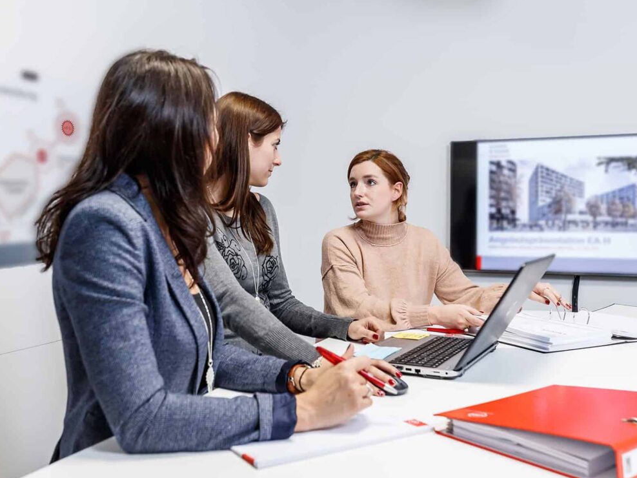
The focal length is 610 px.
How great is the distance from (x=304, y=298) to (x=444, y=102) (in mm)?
1383

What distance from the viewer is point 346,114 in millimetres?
3562

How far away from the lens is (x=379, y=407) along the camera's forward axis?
105cm

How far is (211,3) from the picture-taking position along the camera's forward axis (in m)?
2.96

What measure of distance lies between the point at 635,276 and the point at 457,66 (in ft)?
4.78

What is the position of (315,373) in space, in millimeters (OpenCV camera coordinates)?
(-6, 241, 1088)

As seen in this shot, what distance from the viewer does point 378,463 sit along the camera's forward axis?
0.82 m

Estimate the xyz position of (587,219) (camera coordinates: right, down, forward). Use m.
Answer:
(1.41, -0.10, 3.19)

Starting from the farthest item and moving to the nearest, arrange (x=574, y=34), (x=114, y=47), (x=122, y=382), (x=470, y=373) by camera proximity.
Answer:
(x=574, y=34), (x=114, y=47), (x=470, y=373), (x=122, y=382)

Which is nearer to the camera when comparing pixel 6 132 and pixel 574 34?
pixel 6 132

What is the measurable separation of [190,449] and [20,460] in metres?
1.44

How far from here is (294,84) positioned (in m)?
3.54

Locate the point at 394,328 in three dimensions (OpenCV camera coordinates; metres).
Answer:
(0.22, 0.26, 1.77)

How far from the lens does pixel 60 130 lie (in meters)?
2.10

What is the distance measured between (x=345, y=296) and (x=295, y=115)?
1741 millimetres

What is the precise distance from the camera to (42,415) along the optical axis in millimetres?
2070

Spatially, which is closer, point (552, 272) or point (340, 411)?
point (340, 411)

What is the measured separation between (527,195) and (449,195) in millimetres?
415

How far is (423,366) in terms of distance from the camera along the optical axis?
1.28m

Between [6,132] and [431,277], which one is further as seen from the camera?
[431,277]

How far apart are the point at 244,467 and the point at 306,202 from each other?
2.83 meters

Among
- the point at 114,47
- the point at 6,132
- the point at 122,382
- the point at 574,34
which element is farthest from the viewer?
the point at 574,34

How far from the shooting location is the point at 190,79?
0.95m
